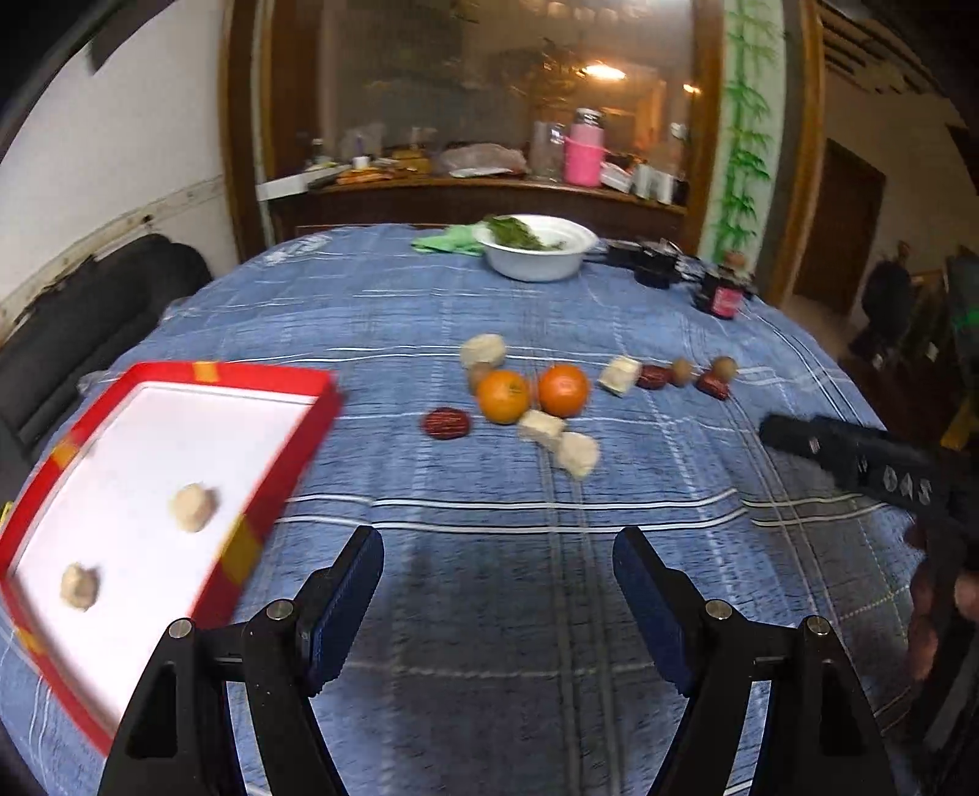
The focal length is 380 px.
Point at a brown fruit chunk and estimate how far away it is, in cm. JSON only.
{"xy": [443, 424], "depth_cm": 21.8}
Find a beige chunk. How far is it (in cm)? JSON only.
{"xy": [195, 504], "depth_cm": 15.6}
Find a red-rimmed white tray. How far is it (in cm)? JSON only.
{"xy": [226, 427], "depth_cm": 22.3}
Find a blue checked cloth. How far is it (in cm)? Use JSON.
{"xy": [497, 667], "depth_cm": 13.0}
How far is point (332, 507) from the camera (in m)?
0.18
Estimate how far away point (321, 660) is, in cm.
6.2
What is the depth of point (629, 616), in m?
0.15
